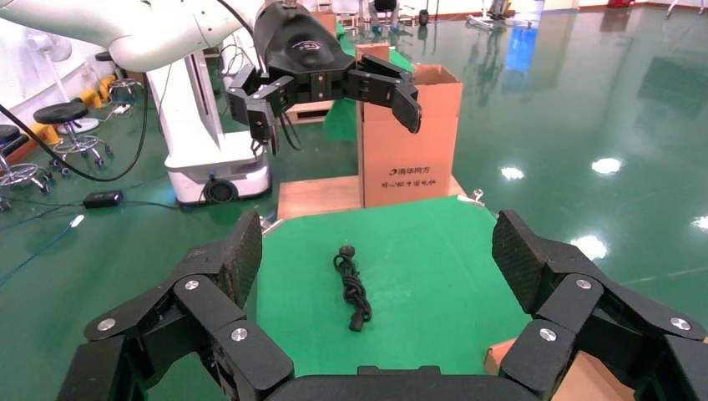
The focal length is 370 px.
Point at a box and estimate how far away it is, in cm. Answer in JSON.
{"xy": [404, 158], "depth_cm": 149.4}
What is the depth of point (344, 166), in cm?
250.2
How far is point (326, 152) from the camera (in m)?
2.697
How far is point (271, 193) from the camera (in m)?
2.283
